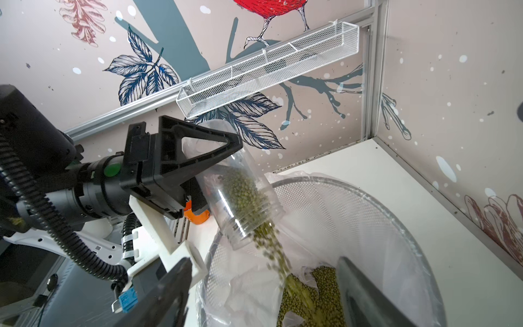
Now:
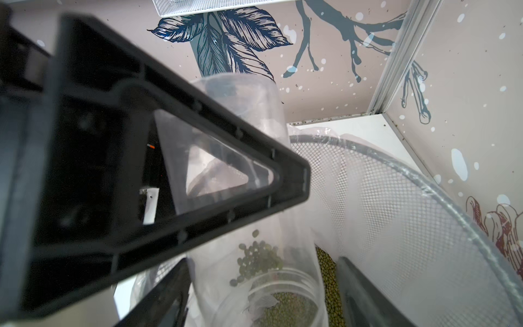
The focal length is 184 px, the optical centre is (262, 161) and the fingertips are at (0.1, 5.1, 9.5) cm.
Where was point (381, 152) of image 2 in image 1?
[335, 180]
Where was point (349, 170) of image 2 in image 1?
[323, 196]
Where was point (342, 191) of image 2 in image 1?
[326, 213]
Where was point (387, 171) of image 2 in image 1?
[343, 191]
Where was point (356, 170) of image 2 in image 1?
[327, 195]
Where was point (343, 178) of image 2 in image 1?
[322, 203]
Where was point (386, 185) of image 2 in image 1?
[346, 202]
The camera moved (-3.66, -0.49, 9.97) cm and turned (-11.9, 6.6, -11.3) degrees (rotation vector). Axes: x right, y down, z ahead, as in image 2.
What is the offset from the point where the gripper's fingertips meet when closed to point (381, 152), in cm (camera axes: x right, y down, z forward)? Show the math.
In image 1: (335, 180)
Lens distortion: small
Corrected for the turn = (335, 180) rotated by (11.9, -6.6, 11.3) degrees = (310, 153)
Parallax in x = 310 - 381 = -71 px
Pixels from centre = 310 - 262 = 48 px
Depth = (focal length * move right - pixels from centre * move ahead) / parallax = (184 * (-3.66) - 48 * 9.97) / (-71) = (-673.44 - 478.56) / (-71) = -1152 / (-71) = 16.2 cm
Right of the camera = (x - centre x) * depth / focal length = (381 - 262) * 16.2 / 184 = 10.5 cm
Down from the camera = (y - centre y) * depth / focal length = (152 - 161) * 16.2 / 184 = -0.8 cm
From the fingertips = (right, down, depth) - fingertips = (10.5, -0.8, 16.2) - (0.1, 5.1, 9.5) = (10.4, -5.9, 6.7) cm
Is that point where the fingertips would close? no
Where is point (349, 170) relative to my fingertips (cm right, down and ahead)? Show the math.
In image 1: (323, 196)
Lens distortion: small
Corrected for the turn = (323, 196) rotated by (11.9, -6.6, 11.3) degrees = (295, 166)
Parallax in x = 295 - 349 = -54 px
Pixels from centre = 295 - 262 = 33 px
Depth = (focal length * move right - pixels from centre * move ahead) / parallax = (184 * (-3.66) - 33 * 9.97) / (-54) = (-673.44 - 329.01) / (-54) = -1002.45 / (-54) = 18.6 cm
Right of the camera = (x - centre x) * depth / focal length = (349 - 262) * 18.6 / 184 = 8.8 cm
Down from the camera = (y - centre y) * depth / focal length = (170 - 161) * 18.6 / 184 = 0.9 cm
From the fingertips = (right, down, depth) - fingertips = (8.8, 0.9, 18.6) - (0.1, 5.1, 9.5) = (8.7, -4.2, 9.1) cm
Is that point where the fingertips would close? no
